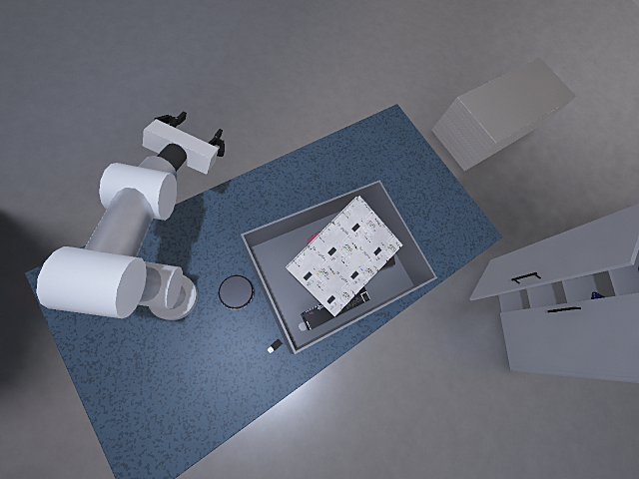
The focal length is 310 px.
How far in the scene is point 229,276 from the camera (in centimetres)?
79.4

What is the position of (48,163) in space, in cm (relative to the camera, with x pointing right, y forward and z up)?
(-139.6, 161.7, 39.3)

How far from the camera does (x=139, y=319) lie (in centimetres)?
75.6

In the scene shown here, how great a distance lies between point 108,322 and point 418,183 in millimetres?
950

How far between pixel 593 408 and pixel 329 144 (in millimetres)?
2010

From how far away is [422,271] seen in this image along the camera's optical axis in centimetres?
83.4

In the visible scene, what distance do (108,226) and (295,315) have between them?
49.0 centimetres

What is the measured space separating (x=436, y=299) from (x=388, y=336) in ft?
1.163

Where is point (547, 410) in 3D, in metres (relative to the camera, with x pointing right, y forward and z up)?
(1.197, 1.648, -0.898)

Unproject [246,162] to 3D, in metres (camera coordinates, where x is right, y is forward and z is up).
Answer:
(-0.424, 1.813, 0.447)

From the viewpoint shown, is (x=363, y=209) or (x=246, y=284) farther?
(x=246, y=284)

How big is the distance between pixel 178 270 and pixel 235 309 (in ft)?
0.697

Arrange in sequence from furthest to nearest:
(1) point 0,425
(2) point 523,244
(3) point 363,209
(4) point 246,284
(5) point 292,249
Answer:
(2) point 523,244
(1) point 0,425
(5) point 292,249
(4) point 246,284
(3) point 363,209

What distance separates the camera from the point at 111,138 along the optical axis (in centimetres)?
172.0

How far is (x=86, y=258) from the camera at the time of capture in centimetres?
40.1

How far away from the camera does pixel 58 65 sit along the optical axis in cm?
180.7

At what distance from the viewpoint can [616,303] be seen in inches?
46.92

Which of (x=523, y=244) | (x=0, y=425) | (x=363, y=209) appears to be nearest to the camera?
(x=363, y=209)

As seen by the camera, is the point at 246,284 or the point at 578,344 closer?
the point at 246,284

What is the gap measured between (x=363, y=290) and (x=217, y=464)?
43.61 inches

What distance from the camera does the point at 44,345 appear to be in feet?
4.467

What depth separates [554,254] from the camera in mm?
1366
